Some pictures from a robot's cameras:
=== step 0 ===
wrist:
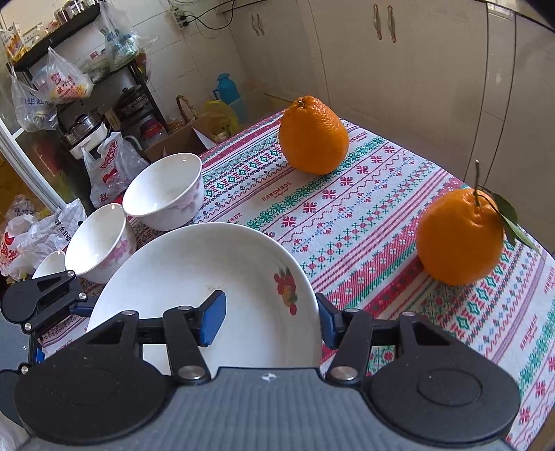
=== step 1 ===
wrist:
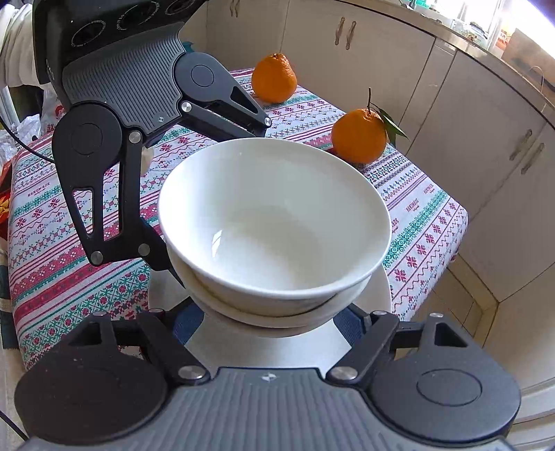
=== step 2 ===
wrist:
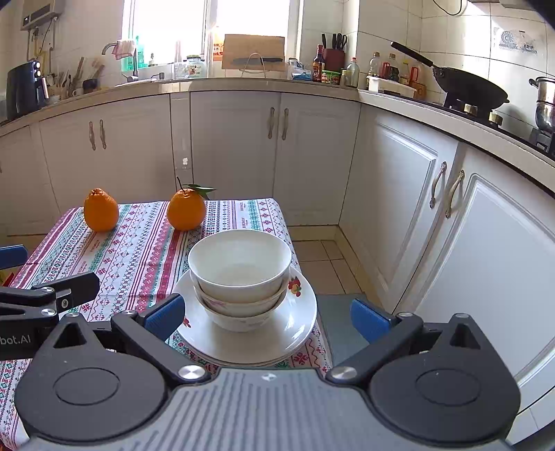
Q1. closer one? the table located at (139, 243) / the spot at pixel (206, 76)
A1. The table located at (139, 243).

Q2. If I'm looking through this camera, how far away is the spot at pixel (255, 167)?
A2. Around 116.0cm.

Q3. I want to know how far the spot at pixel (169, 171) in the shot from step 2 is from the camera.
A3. Around 110.7cm.

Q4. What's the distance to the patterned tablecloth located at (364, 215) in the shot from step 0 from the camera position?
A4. Around 25.5cm.

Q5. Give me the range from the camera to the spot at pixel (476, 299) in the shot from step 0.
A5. Around 17.0cm.

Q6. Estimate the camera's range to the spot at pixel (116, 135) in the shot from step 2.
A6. Around 95.7cm.

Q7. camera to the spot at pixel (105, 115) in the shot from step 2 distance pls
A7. Around 89.1cm.

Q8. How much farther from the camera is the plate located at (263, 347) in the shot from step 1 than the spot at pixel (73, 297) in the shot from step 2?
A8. 5.2cm.

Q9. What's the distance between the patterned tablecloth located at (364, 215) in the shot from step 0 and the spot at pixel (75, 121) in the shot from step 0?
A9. Around 160.5cm.

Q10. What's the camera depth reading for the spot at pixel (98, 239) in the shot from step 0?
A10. Around 30.6cm.

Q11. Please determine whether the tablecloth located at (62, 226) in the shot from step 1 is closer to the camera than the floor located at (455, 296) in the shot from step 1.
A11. Yes.

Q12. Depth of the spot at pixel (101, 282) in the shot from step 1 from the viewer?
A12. Around 20.2cm.

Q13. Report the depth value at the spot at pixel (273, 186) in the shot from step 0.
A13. Around 31.4cm.

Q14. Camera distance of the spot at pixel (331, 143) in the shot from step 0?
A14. Around 25.7cm.

